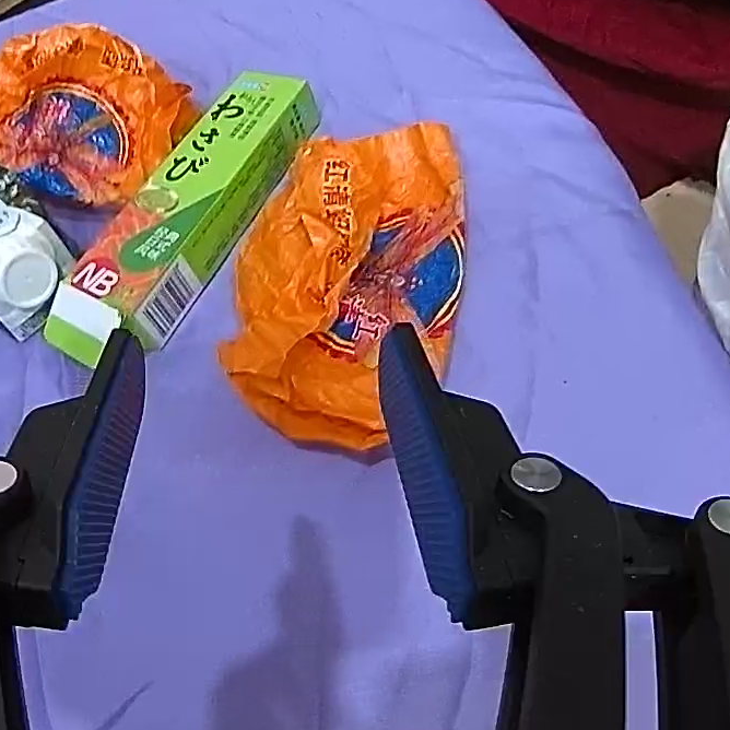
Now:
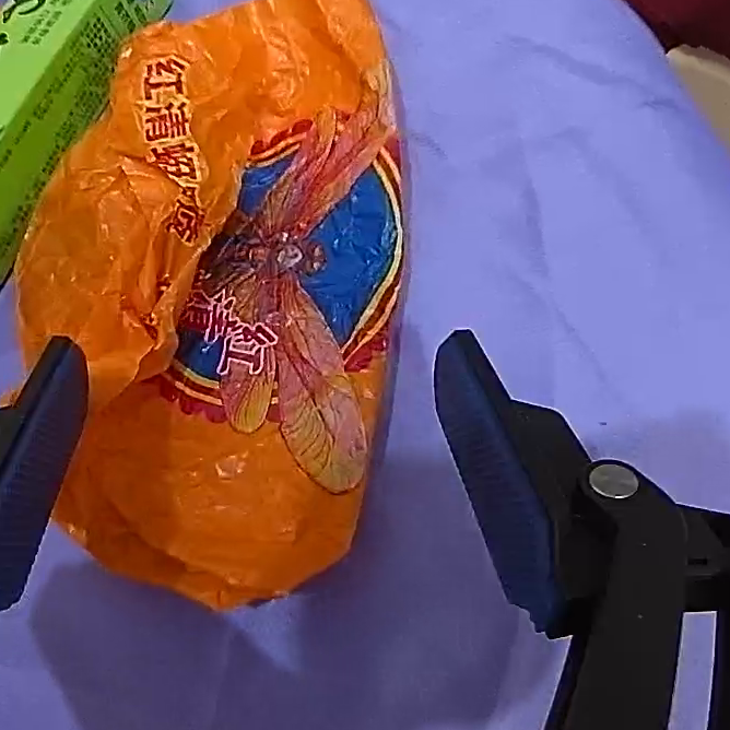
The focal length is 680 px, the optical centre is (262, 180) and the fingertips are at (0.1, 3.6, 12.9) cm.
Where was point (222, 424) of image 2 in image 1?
[355, 363]
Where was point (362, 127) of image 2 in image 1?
[444, 215]
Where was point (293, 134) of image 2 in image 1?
[401, 215]
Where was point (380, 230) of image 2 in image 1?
[450, 271]
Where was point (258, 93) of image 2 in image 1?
[384, 188]
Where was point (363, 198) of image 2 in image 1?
[442, 253]
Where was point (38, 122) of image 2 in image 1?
[241, 188]
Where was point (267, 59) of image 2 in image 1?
[390, 169]
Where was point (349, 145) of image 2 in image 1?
[435, 225]
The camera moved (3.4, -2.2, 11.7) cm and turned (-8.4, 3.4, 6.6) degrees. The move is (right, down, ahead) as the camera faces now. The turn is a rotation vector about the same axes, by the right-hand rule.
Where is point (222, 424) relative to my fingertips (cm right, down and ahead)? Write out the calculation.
In image 1: (355, 363)
Lens distortion: small
Corrected for the turn = (355, 363) rotated by (8.4, -3.4, -6.6) degrees = (326, 250)
Parallax in y = 250 - 424 = -174 px
Pixels from centre = 250 - 180 = 70 px
Depth = (focal length * move down - pixels from centre * move ahead) / parallax = (680 * (-2.2) - 70 * 11.7) / (-174) = (-1496 - 819) / (-174) = -2315 / (-174) = 13.3 cm
Right of the camera ~ -0.8 cm
Down from the camera ~ 5.0 cm
From the fingertips = (right, down, depth) - fingertips = (-0.8, 5.0, 13.3) - (0.1, 3.6, 12.9) = (-0.9, 1.4, 0.4) cm
Between the fingers? maybe
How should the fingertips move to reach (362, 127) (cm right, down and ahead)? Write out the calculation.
In image 1: (444, 215)
Lens distortion: too large to triangulate
Depth by eye ~ 15.9 cm
Right of the camera = (x - centre x) * depth / focal length = (362 - 262) * 15.9 / 680 = 2.3 cm
Down from the camera = (y - centre y) * depth / focal length = (127 - 180) * 15.9 / 680 = -1.2 cm
From the fingertips = (right, down, depth) - fingertips = (2.3, -1.2, 15.9) - (0.1, 3.6, 12.9) = (2.2, -4.8, 3.0) cm
Between the fingers? no
